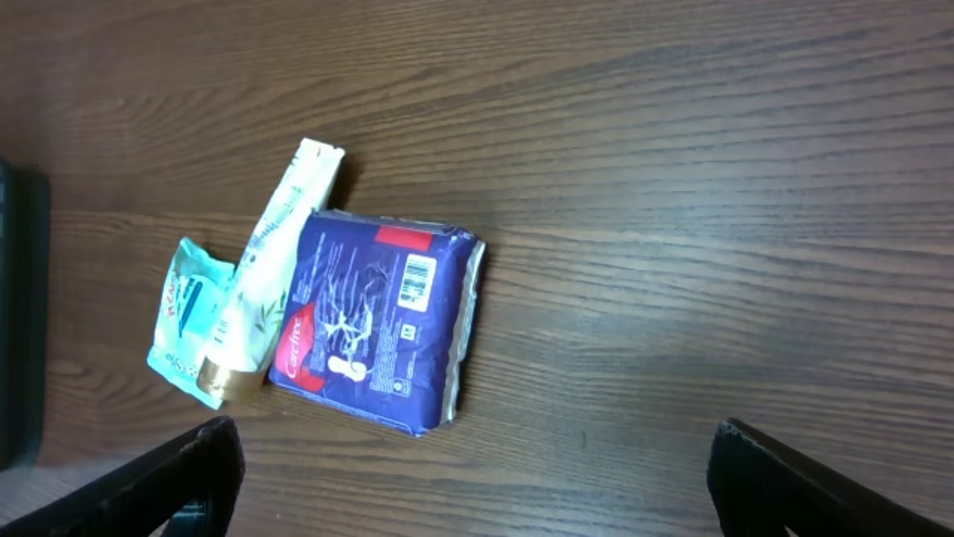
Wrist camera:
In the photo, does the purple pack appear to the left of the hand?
yes
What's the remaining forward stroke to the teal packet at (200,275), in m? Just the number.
0.291
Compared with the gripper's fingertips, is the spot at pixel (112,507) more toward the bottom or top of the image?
bottom
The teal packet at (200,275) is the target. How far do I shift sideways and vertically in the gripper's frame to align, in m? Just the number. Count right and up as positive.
-0.230, -0.103
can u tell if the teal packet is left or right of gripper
left
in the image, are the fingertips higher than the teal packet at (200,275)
no
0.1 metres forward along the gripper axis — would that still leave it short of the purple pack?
yes
